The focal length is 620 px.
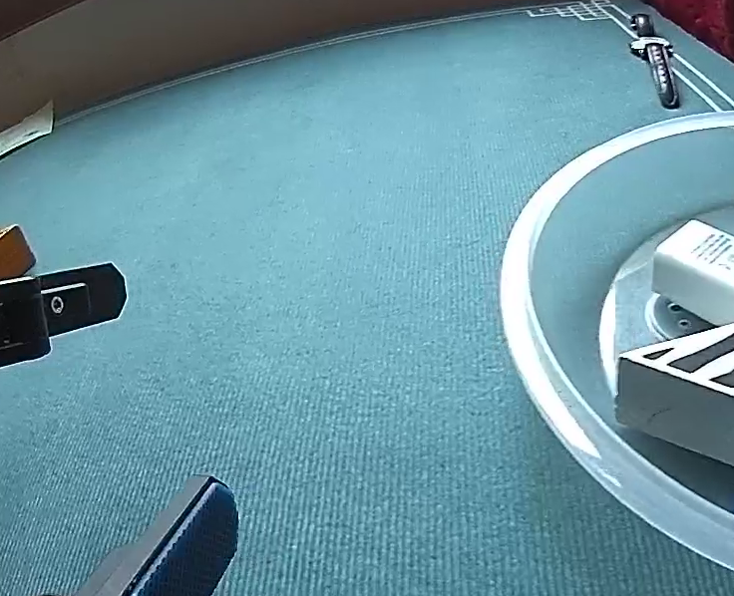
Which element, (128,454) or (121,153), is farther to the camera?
(121,153)

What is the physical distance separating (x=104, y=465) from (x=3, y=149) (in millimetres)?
552

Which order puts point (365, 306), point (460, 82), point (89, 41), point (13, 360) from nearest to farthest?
point (13, 360) → point (365, 306) → point (460, 82) → point (89, 41)

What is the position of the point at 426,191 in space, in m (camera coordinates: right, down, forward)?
(0.029, -0.053, 0.304)

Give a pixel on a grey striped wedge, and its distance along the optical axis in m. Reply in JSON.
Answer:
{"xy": [698, 394], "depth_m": 0.139}

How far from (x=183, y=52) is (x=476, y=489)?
0.65 meters

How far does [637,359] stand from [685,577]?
0.06 metres

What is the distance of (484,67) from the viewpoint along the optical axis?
0.43m

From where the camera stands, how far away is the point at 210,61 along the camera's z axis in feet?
2.17

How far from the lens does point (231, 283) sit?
0.929ft

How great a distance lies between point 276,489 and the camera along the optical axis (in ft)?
0.61

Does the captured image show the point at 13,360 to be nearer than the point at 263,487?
Yes

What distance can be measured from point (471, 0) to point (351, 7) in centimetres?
13.0

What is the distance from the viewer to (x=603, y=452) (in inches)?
5.01

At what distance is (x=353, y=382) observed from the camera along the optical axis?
0.22 metres

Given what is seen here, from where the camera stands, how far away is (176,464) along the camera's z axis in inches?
8.09

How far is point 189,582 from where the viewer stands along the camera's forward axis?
0.10 m

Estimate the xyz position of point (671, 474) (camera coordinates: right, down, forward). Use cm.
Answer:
(8.4, 5.1, 15.3)

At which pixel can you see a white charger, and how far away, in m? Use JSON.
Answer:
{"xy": [723, 271], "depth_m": 0.173}
